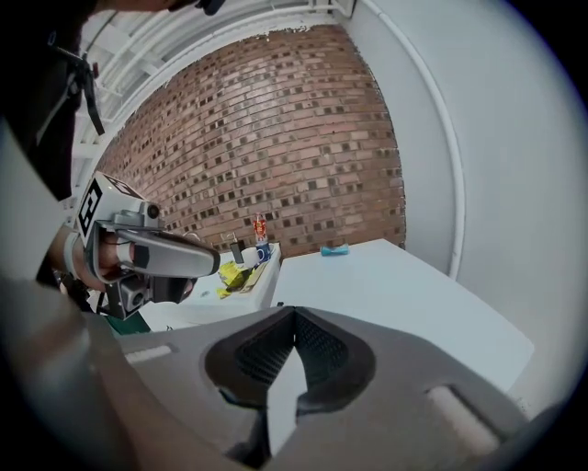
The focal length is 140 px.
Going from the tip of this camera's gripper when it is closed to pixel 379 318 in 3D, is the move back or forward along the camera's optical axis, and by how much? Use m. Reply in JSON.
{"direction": "forward", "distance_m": 0.175}

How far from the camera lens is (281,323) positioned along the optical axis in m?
0.092

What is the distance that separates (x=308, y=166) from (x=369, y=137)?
1.360 feet

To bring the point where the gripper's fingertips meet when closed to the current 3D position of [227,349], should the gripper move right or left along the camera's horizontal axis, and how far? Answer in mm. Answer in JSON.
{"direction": "left", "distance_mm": 23}

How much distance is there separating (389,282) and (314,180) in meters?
0.617

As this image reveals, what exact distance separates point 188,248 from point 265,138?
0.824 m

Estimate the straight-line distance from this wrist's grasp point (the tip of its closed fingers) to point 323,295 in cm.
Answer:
36.0

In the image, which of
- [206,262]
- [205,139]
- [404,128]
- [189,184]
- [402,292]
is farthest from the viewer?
[189,184]

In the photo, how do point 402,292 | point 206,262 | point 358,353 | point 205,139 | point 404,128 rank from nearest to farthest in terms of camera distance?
1. point 358,353
2. point 206,262
3. point 402,292
4. point 404,128
5. point 205,139

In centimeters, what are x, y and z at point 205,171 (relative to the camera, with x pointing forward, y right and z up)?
(76.3, -57.7, 41.6)

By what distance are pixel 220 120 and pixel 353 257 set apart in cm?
111.4

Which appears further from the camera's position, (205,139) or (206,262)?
(205,139)

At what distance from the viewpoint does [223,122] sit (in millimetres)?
674

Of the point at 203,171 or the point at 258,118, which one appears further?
the point at 203,171

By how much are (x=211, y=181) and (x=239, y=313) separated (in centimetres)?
78.8

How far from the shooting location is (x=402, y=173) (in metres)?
0.690

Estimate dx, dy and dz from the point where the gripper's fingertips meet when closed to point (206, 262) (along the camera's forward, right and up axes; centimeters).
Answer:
(0.9, -7.5, 2.9)

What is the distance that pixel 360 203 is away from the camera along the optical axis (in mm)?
767

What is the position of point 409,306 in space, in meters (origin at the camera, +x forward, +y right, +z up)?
(0.280, 0.297, -0.183)

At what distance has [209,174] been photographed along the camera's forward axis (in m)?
0.767

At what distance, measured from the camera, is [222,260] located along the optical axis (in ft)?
2.670

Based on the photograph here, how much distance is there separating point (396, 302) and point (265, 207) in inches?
29.85

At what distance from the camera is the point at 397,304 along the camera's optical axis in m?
0.304

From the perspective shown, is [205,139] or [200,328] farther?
[205,139]

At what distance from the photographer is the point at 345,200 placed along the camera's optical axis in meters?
0.767

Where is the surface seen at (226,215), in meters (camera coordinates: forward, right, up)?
(0.834, -0.437, 0.131)

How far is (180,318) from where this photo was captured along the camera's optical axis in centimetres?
44.5
